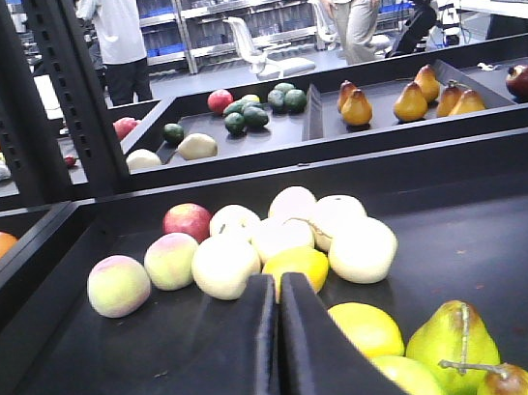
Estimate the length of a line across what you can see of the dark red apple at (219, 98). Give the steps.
Physical size ≈ 8.0 cm
Opposite edges: (210, 110), (226, 90)
Size in pixels = √((226 - 210)² + (110 - 90)²) = 26 px
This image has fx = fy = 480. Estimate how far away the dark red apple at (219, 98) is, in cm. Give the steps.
Distance from the camera = focal length × physical size / size in pixels = 480 × 8.0 / 26 = 147.7 cm
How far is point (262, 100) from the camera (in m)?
1.566
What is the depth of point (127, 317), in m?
0.625
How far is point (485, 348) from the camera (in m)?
0.396
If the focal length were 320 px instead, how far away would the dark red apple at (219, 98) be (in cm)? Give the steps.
Distance from the camera = focal length × physical size / size in pixels = 320 × 8.0 / 26 = 98.5 cm
